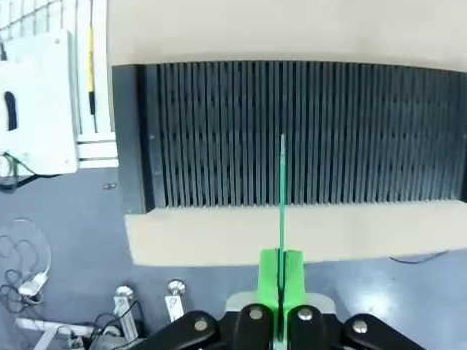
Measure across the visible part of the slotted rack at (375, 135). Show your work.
Physical span ≈ 17.5 cm
Edge pixels: (304, 61), (309, 204)
Span in the image = √((309 - 304)² + (204 - 61)²) = 143 px
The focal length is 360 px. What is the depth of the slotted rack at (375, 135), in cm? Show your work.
Distance = focal length × physical span / span in the image = 360 × 17.5 / 143 = 44.1 cm
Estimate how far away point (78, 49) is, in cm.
51.5
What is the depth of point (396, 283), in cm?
158.4
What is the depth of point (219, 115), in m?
0.412
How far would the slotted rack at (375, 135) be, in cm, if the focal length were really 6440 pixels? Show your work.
Distance = focal length × physical span / span in the image = 6440 × 17.5 / 143 = 788.1 cm
